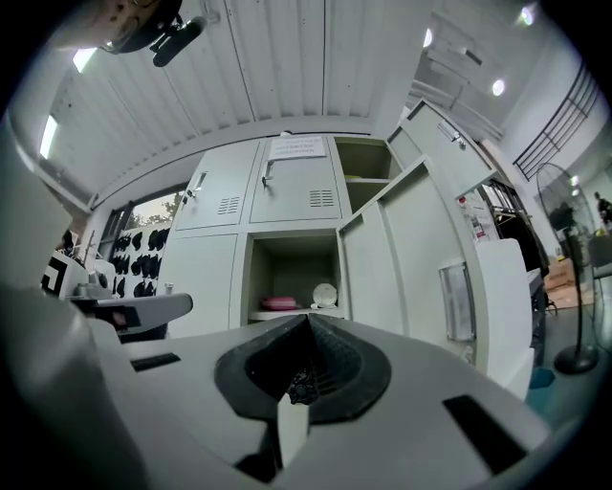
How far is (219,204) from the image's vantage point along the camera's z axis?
431 mm

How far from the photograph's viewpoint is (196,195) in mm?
457

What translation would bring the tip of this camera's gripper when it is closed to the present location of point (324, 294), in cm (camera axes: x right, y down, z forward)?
(6.8, 13.3, 40.3)

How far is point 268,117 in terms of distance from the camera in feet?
4.150

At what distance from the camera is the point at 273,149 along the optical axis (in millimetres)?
522

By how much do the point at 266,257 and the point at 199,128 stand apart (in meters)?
1.921

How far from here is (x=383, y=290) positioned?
22.0 cm

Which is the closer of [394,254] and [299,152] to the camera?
[394,254]

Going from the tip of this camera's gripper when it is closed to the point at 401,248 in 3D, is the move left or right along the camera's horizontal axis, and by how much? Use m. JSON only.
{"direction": "right", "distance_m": 0.159}

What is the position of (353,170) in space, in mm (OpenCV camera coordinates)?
(245, -393, 713)

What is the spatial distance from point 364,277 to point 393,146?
61.4 centimetres

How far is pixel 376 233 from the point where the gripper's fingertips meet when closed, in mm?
212

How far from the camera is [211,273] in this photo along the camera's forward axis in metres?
0.344

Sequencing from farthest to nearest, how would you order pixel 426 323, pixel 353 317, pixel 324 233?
pixel 324 233 → pixel 353 317 → pixel 426 323

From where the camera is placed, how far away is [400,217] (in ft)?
0.715

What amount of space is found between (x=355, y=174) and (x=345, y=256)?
587mm

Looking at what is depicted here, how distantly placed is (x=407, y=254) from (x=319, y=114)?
5.869 ft

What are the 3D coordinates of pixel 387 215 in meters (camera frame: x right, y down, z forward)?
(0.146, -0.051, 0.242)

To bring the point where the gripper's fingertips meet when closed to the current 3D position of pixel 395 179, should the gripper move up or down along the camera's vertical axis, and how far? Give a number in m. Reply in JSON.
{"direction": "up", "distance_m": 0.161}

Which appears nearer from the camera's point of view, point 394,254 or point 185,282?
point 394,254

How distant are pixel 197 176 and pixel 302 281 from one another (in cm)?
70.4

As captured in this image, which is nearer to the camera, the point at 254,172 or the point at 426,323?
the point at 426,323

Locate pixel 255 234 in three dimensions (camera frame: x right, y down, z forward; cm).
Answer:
(-14.7, -2.4, 39.2)

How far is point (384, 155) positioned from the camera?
0.612 m

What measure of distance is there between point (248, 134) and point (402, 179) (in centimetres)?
172.8

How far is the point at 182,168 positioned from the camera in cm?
138.8

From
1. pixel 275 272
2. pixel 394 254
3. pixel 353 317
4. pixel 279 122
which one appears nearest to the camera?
pixel 394 254
